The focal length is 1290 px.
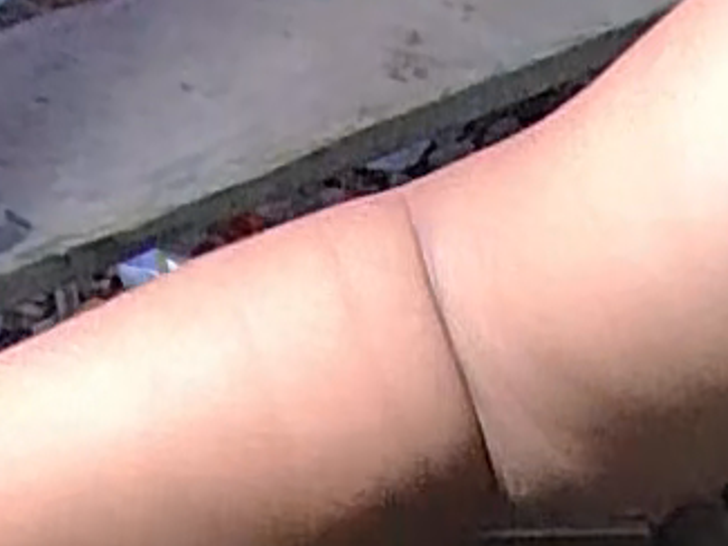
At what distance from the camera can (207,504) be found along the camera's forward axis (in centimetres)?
29.6

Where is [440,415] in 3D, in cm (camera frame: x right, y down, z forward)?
(1.8, 3.4, 31.5)

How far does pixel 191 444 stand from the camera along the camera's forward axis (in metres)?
0.29

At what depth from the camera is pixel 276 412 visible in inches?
11.84

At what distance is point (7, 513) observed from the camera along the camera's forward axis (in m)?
0.28

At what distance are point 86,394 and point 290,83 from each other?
0.60m

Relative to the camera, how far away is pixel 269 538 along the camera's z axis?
1.000 feet

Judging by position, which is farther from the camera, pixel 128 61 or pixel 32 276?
pixel 128 61

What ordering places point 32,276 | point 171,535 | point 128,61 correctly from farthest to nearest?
point 128,61
point 32,276
point 171,535

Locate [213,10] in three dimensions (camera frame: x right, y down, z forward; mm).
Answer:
(-105, -184, 897)

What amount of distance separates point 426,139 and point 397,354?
1.881 ft

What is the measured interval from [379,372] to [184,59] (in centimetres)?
59.6

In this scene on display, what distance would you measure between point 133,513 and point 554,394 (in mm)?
99

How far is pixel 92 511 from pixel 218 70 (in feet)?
2.00

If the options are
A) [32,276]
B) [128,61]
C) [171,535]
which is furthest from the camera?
[128,61]

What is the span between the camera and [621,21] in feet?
3.00

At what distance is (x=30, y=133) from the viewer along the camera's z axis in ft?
2.71

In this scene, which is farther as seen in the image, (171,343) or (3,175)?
(3,175)

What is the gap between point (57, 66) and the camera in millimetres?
858

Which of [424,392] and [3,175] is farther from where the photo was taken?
[3,175]

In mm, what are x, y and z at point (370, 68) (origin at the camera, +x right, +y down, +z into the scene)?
(4, -140, 880)

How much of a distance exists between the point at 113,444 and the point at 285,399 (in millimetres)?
41

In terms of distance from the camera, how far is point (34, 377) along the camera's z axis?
30.1cm
